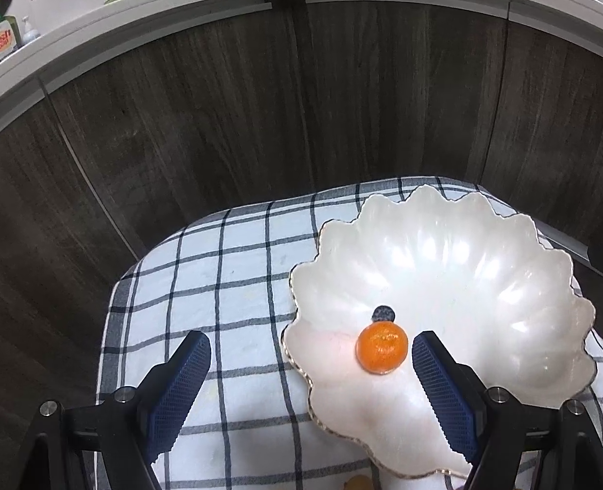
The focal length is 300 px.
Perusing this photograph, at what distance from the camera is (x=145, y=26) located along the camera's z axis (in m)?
0.281

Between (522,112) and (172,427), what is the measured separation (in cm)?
49.9

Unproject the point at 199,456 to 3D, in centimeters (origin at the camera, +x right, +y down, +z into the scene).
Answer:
(-9.2, 18.6, 20.5)

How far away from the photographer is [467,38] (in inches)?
11.76

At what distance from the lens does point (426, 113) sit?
0.432 metres

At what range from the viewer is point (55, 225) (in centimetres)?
30.0

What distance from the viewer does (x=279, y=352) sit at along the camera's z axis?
0.275m

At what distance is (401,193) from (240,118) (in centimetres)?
30.6

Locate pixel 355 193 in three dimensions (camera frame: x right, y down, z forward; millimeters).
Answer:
(76, -74, 414)

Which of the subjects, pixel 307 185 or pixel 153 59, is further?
pixel 307 185

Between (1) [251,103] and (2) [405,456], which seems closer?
(2) [405,456]

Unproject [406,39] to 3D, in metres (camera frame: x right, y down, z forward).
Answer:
(0.160, -0.321, 0.363)

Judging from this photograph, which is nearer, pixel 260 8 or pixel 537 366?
pixel 537 366

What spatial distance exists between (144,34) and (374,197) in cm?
37.4

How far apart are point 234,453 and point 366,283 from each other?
0.210 m

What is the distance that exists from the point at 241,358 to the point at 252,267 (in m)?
0.114

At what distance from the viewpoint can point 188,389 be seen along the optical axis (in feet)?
0.261

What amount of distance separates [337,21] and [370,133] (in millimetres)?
229

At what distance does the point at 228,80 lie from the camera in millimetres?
435

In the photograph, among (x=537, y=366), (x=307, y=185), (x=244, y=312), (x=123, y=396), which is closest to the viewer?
(x=123, y=396)

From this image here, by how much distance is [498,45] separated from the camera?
27.5 cm

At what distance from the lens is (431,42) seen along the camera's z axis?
1.116ft

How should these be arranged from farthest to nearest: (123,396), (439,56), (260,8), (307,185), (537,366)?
(307,185)
(260,8)
(439,56)
(537,366)
(123,396)
